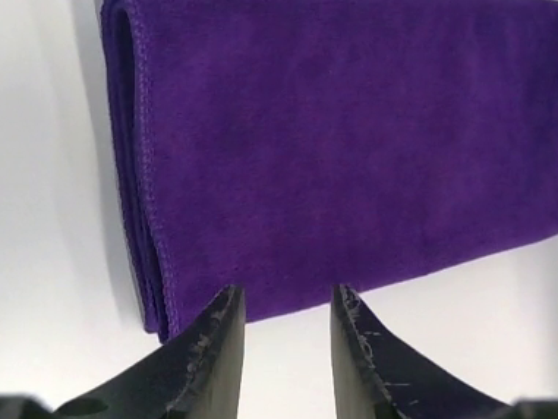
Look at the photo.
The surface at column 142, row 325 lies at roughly 9.3 inches from the camera.
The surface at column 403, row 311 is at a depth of 12.3 inches.
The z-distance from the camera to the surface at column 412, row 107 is 11.2 inches.
